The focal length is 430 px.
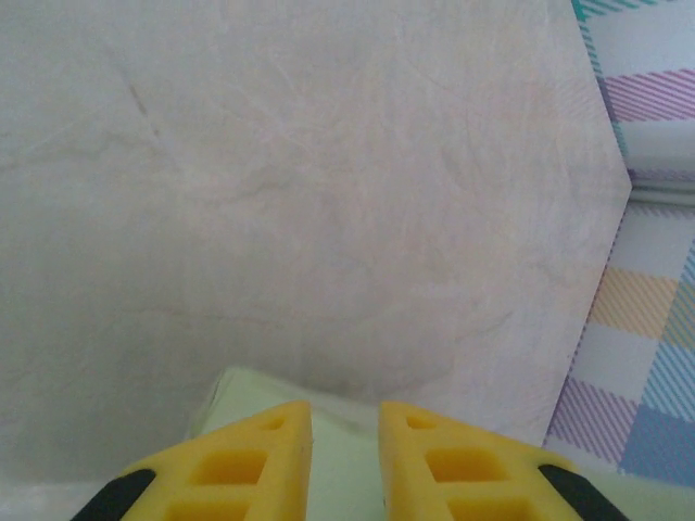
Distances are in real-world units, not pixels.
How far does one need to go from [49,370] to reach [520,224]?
344mm

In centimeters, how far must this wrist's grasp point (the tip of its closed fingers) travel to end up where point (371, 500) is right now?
10.1

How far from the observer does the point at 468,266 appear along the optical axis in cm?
31.7

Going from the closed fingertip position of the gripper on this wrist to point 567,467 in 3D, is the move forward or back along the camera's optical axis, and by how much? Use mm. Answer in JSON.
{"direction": "back", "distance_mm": 30}

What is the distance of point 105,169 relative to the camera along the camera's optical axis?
0.459ft

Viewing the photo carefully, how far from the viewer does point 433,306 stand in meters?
0.297

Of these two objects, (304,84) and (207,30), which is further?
(304,84)

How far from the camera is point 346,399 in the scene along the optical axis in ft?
0.829

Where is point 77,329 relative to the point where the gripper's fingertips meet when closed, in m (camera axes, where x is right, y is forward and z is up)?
(-0.091, 0.051, 0.012)

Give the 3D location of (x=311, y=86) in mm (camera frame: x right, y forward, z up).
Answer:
(-13, 188, 78)

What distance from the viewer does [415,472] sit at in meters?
0.062

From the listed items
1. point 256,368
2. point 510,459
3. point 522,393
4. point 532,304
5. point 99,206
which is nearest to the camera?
point 510,459

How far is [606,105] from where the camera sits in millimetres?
489

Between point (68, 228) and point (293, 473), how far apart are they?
0.115m

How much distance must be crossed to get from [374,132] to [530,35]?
0.179 meters

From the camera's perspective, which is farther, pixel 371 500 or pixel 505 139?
pixel 505 139

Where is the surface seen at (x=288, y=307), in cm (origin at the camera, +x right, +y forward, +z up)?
(-2.6, 20.6, -2.2)

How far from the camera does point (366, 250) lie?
23.6 cm

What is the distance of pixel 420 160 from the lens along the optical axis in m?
0.252

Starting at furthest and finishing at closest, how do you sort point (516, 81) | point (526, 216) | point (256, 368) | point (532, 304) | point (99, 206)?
point (532, 304) → point (526, 216) → point (516, 81) → point (256, 368) → point (99, 206)

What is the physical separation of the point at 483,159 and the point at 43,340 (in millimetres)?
275

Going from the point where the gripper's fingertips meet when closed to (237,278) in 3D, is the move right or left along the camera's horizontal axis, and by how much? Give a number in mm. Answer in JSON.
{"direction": "left", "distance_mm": 45}

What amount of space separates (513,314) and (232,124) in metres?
0.322

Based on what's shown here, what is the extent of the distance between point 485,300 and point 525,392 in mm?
177

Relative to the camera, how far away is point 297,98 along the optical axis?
18.5 cm

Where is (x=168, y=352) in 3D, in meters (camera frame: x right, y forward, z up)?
(-0.069, 0.169, -0.036)
